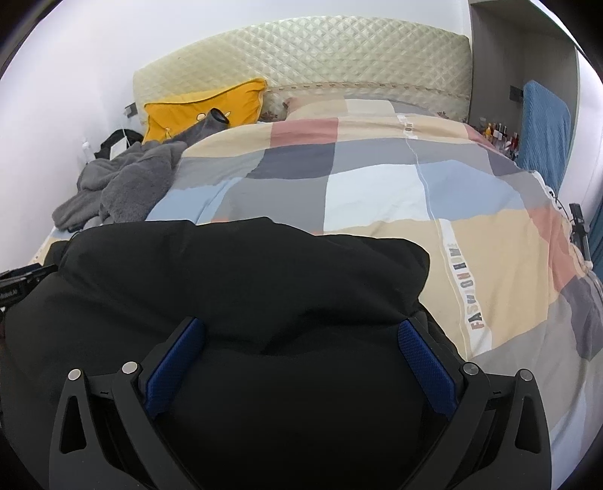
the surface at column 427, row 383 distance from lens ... 7.5 cm
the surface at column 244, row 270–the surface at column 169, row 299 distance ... 5.0 cm
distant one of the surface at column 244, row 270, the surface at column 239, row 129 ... the surface at column 239, row 129
